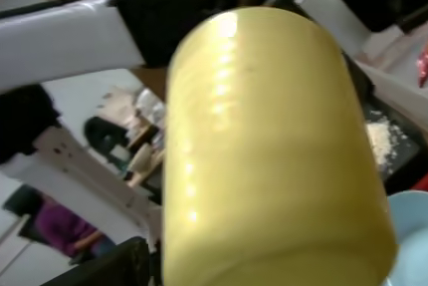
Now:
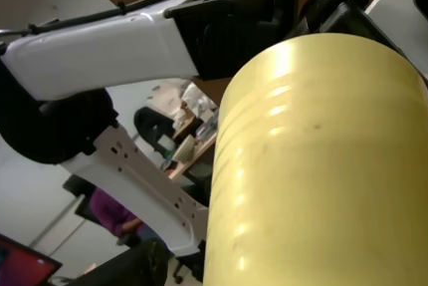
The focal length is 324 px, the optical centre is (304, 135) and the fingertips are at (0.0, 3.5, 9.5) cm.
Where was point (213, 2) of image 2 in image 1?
out of view
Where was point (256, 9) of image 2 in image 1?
out of view
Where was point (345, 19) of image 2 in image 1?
[277, 3]
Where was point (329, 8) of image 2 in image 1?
out of view
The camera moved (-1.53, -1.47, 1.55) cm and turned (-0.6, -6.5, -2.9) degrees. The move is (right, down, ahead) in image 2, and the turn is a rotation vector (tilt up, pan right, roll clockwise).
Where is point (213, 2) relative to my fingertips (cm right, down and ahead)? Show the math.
In image 1: out of view, so can't triangulate
Estimated depth ≈ 21.7 cm
Right of the camera = (x - centre x) * depth / focal length = (213 - 304) * 21.7 / 324 = -6.1 cm
Down from the camera = (y - centre y) * depth / focal length = (2 - 135) * 21.7 / 324 = -8.9 cm
From the fingertips = (right, down, depth) - fingertips = (-6.1, -8.9, 21.7) - (0.0, 3.5, 9.5) = (-6.1, -12.4, 12.2) cm
Between the fingers? no
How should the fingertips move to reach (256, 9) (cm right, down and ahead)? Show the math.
In image 1: out of view, so can't triangulate
Estimated depth ≈ 21.8 cm
Right of the camera = (x - centre x) * depth / focal length = (256 - 304) * 21.8 / 324 = -3.2 cm
Down from the camera = (y - centre y) * depth / focal length = (9 - 135) * 21.8 / 324 = -8.5 cm
From the fingertips = (right, down, depth) - fingertips = (-3.2, -8.5, 21.8) - (0.0, 3.5, 9.5) = (-3.2, -12.0, 12.3) cm
Between the fingers? no
